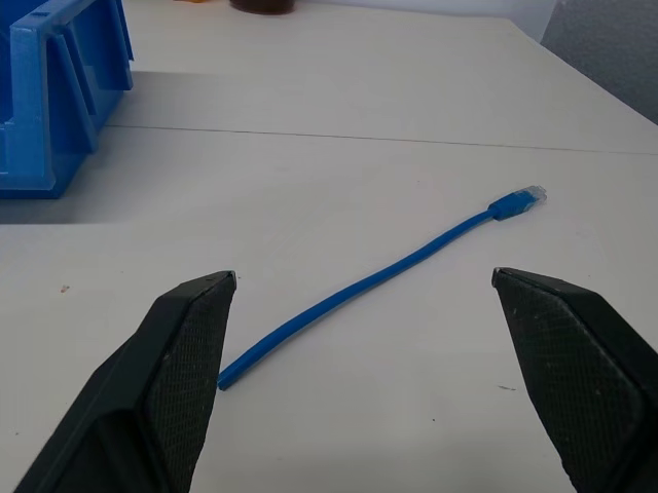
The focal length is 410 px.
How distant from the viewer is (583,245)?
223mm

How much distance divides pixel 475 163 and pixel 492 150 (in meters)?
0.029

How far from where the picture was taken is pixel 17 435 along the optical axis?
12.8cm

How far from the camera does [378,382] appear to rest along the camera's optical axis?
15.2 centimetres

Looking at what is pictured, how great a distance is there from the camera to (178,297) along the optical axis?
0.254 feet

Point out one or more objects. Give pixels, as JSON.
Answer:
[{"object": "blue cable", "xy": [381, 274]}]

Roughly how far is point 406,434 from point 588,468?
2.93 inches

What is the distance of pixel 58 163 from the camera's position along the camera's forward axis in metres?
0.215

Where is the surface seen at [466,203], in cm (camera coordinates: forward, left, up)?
(24.3, -8.5, 2.6)

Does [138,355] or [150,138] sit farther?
[150,138]

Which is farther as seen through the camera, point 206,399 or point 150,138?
point 150,138

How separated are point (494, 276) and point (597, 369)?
4.2cm

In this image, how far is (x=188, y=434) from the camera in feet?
0.235

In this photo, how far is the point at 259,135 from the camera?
0.285m

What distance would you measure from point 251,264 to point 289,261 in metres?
0.018

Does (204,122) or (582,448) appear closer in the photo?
(582,448)

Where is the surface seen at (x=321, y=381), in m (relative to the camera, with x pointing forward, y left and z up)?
(0.151, 0.001, -0.050)

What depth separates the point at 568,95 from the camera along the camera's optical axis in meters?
0.400
